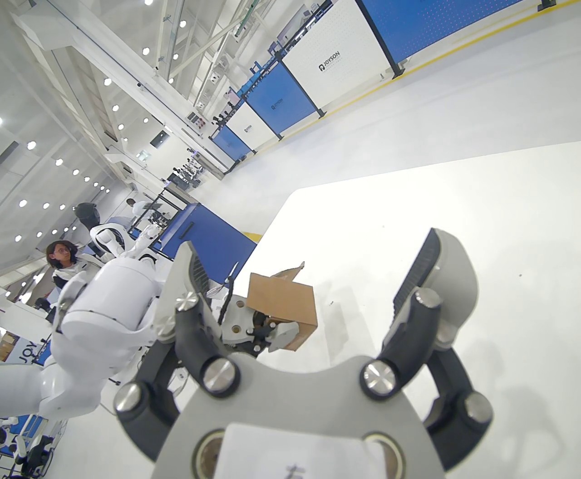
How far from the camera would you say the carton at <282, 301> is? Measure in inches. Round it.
Roughly 12 inches from the viewpoint.
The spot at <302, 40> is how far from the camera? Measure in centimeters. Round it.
I'd say 294 centimeters.
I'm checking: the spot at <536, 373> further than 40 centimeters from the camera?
no
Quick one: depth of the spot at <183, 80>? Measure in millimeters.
Maybe 5399 millimeters.
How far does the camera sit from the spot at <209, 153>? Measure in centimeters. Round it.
That's 520 centimeters.
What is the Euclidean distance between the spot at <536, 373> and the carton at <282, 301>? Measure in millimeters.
Roughly 309 millimeters.
